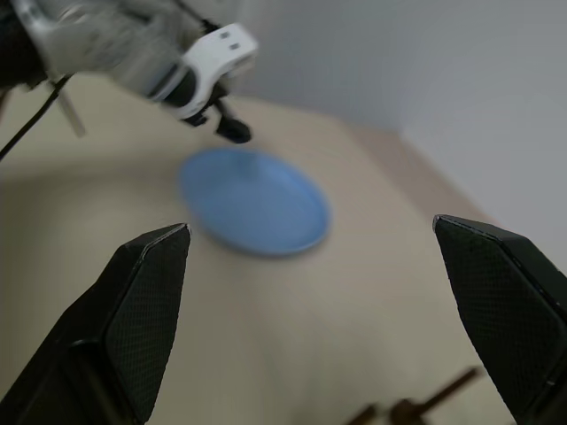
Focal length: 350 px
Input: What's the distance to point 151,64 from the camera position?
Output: 0.290 m, roughly.
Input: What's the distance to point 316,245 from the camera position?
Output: 0.432 m, roughly.
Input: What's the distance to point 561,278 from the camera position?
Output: 0.064 m, roughly.
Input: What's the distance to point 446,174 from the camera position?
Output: 0.745 m, roughly.
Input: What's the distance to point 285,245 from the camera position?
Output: 0.390 m, roughly.
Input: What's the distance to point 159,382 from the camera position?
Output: 0.076 m, roughly.
